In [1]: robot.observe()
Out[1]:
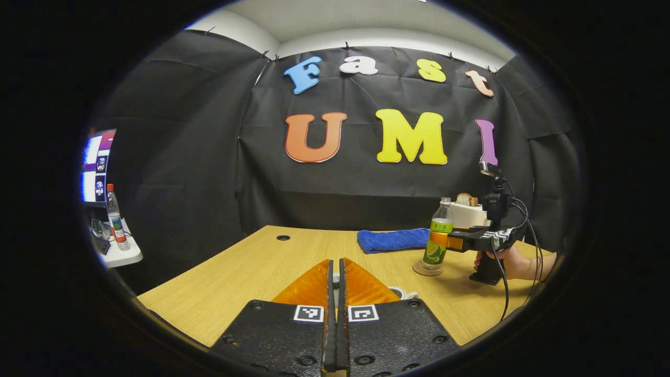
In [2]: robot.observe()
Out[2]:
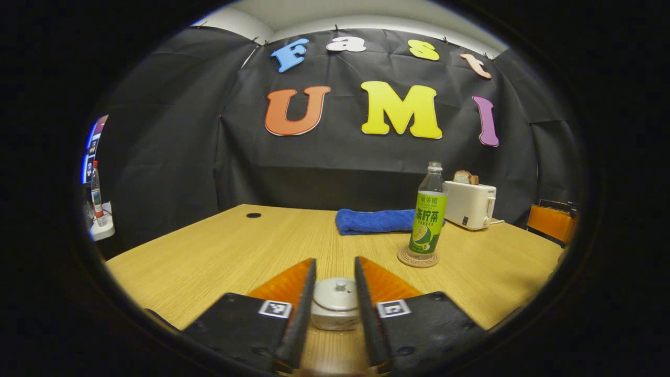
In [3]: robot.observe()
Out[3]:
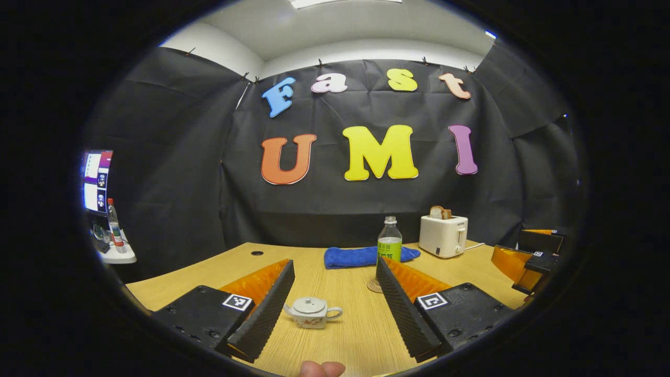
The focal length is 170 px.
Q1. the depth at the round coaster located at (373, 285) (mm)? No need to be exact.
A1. 367 mm

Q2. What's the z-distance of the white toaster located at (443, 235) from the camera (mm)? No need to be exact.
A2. 465 mm

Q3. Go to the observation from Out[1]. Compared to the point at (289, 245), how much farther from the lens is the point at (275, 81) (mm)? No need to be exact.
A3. 269 mm

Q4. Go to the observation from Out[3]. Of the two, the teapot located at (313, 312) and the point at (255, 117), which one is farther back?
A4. the point at (255, 117)

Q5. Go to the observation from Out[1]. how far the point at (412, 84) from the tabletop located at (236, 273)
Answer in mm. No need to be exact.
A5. 1193 mm

